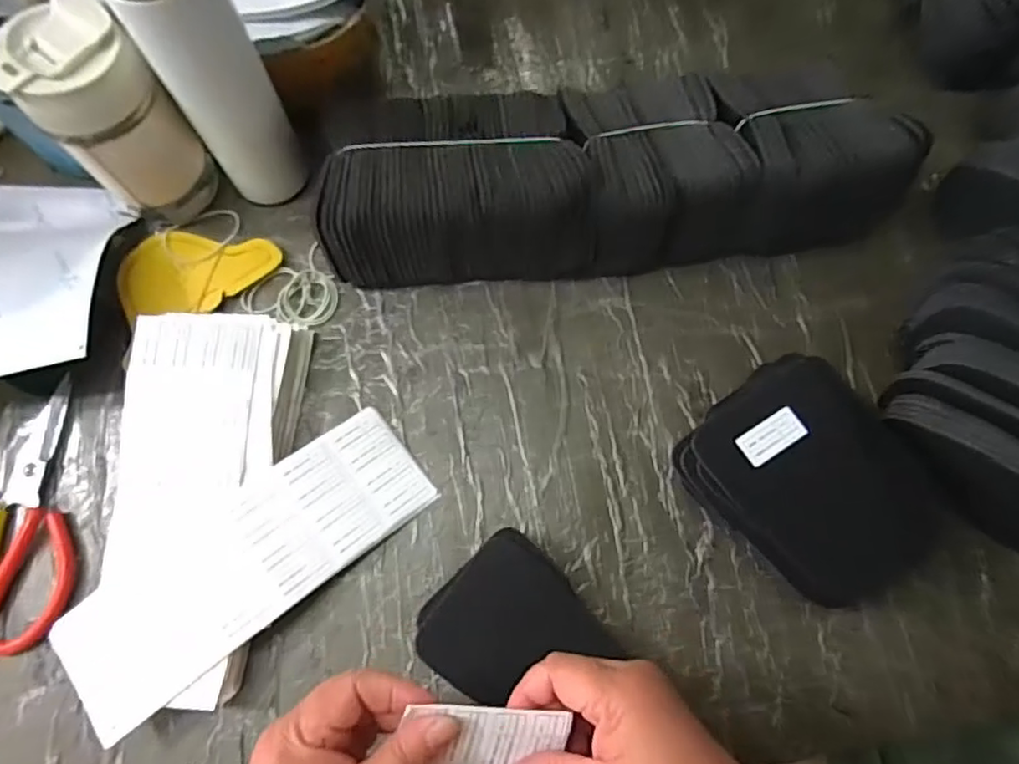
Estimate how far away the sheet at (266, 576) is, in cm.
42.4
